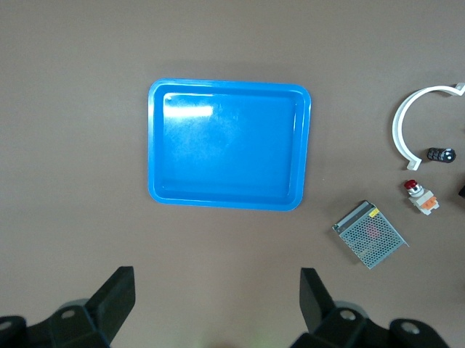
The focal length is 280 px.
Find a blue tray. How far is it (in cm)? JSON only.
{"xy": [228, 141], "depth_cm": 61.7}
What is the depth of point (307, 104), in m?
0.571
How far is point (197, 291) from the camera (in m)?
0.682
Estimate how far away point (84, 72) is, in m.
0.599
